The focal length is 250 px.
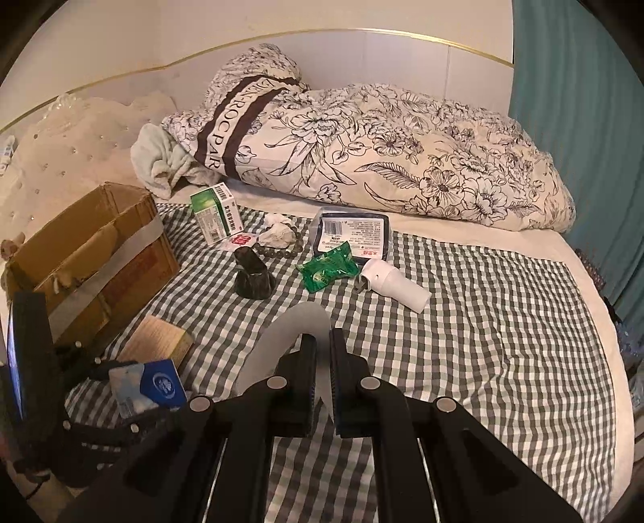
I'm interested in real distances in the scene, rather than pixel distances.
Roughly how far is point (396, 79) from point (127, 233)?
1195mm

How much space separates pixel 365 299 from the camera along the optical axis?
0.332 m

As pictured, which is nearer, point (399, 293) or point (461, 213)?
point (399, 293)

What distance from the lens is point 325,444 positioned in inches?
7.49

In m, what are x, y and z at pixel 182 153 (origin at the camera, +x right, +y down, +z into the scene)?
(-0.397, -0.334, 0.570)

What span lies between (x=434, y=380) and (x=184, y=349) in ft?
0.929

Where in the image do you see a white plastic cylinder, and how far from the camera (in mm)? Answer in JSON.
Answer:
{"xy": [397, 283], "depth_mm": 314}

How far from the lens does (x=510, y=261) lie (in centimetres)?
36.7

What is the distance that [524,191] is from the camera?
439 millimetres

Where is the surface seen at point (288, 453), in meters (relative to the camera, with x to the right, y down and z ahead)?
(-0.031, 0.168, 0.181)

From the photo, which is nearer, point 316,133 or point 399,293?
point 399,293

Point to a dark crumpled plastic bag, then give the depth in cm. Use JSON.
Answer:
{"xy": [254, 277], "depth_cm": 30.5}

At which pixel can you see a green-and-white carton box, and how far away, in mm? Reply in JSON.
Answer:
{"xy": [217, 215], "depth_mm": 405}

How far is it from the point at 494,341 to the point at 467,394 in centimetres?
9.5

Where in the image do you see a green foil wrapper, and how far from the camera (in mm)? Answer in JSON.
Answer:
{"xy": [328, 267], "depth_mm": 345}

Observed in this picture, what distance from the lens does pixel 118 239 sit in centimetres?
23.5

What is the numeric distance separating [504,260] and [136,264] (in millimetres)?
603

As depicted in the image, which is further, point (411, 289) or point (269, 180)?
point (269, 180)

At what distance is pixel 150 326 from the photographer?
24.6cm

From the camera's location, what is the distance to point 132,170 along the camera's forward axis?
1.753ft

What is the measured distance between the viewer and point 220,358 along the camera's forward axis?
10.05 inches

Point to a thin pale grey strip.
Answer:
(298, 322)
